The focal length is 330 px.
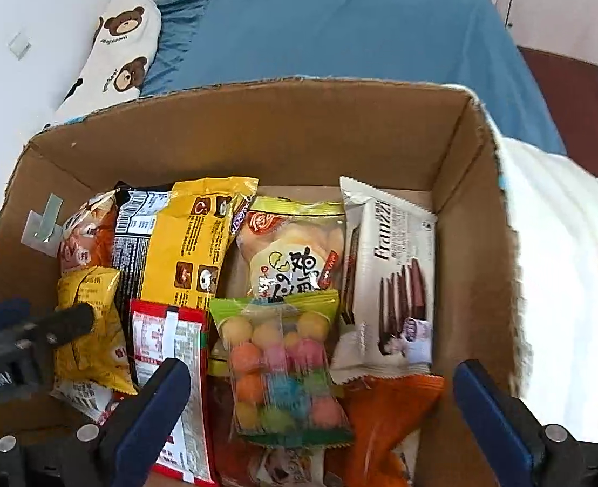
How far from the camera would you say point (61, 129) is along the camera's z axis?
0.649ft

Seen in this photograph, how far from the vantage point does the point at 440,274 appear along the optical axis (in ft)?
0.609

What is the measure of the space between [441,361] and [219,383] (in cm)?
13.1

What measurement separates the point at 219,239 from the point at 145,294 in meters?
0.061

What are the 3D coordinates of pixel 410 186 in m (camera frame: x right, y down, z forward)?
(0.073, -0.039, 0.211)

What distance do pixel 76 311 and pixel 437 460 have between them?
0.687 feet

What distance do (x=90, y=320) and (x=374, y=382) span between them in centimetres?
15.9

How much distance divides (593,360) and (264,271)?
22.6 cm

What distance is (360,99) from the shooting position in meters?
0.156

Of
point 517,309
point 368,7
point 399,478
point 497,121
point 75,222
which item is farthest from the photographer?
point 368,7

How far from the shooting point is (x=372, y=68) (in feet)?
2.252

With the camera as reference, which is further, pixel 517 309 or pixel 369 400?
pixel 369 400

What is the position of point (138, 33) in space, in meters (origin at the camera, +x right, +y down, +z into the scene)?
(-0.568, -0.742, 0.902)

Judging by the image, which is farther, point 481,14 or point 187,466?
point 481,14

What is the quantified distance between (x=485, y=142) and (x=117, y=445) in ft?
0.592

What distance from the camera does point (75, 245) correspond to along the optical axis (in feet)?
0.696

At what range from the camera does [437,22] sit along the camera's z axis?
68.3 centimetres

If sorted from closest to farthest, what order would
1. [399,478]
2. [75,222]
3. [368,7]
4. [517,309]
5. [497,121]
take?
[517,309] → [399,478] → [75,222] → [497,121] → [368,7]

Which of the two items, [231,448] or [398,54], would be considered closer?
[231,448]

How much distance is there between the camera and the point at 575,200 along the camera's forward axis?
20.0 cm

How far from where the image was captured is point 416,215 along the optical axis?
192mm

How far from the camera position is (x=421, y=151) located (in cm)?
18.0

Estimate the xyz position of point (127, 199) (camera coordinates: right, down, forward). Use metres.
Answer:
(-0.131, -0.035, 0.230)
